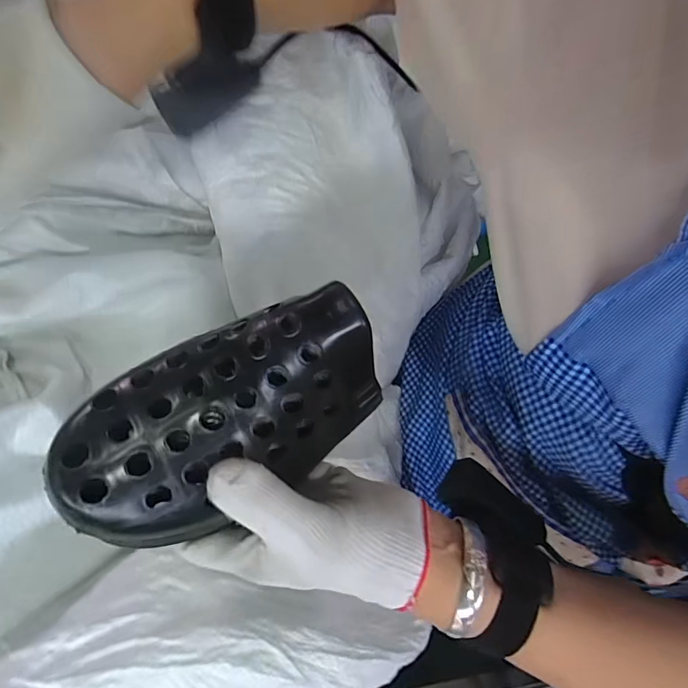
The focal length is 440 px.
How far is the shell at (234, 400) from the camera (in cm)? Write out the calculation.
Endpoints: (50, 501), (372, 340)
Physical span ~ 16.5 cm
Span in the image = sqrt((372 - 50)**2 + (501 - 340)**2) = 360 px
Distance from the camera = focal length * physical span / span in the image = 440 * 16.5 / 360 = 20.2 cm
